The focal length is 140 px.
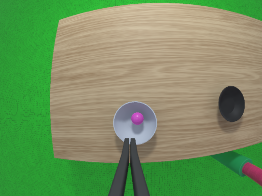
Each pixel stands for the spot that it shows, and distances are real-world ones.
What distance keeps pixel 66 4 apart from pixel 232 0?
2.258 meters

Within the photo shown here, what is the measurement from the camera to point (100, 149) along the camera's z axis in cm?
48.1

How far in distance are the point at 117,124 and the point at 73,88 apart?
238 mm

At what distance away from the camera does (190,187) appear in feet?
3.326

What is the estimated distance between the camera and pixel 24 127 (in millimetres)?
1242

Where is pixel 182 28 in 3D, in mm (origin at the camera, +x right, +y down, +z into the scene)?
(218, -296, 500)

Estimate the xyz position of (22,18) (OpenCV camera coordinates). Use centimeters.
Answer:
(-177.7, -135.7, 146.2)

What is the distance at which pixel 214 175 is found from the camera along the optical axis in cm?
99.9

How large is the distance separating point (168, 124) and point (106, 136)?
232 mm

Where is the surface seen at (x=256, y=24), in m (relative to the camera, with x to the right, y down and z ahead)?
(0.740, -0.445, 0.466)

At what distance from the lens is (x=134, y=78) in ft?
1.628

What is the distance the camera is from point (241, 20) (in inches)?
18.82

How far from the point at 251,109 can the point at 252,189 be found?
1501 millimetres

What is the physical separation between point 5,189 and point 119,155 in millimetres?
2612

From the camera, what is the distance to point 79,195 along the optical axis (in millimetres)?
1101

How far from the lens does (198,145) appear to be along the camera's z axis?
0.448m

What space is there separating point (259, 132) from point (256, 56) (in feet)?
1.229

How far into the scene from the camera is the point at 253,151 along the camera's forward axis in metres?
0.971

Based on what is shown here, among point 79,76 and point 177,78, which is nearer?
point 177,78
